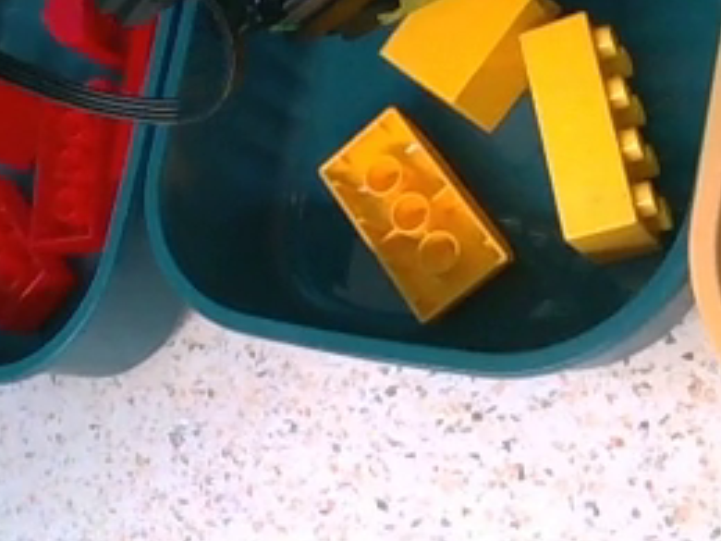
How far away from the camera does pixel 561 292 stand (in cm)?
33.3

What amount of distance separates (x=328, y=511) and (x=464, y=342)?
0.234ft

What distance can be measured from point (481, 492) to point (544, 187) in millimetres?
93

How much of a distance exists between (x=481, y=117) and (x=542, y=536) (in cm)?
12.5

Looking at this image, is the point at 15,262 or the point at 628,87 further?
the point at 15,262

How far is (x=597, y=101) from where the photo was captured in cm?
30.8

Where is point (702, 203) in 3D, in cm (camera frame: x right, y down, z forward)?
(7.3, -1.5, 25.4)

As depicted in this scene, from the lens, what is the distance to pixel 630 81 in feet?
1.11

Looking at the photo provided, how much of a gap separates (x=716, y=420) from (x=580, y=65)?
10.2cm

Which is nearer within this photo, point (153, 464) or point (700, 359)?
point (700, 359)

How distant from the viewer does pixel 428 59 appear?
33.5 cm

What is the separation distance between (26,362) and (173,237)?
0.211ft

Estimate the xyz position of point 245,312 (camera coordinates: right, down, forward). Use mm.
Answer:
(-34, 12, 319)

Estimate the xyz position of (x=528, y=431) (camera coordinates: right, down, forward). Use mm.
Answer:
(47, 46, 332)

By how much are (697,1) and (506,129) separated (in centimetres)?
6.5

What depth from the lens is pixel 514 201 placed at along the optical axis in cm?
34.6

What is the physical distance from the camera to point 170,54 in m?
0.34

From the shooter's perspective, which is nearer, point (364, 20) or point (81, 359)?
point (364, 20)

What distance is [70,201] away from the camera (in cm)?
40.5

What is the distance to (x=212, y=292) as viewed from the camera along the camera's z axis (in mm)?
323

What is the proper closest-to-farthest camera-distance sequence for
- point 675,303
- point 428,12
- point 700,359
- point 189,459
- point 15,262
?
1. point 675,303
2. point 700,359
3. point 428,12
4. point 189,459
5. point 15,262

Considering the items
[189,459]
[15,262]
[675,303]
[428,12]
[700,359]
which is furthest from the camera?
[15,262]

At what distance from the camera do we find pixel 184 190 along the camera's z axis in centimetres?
33.6
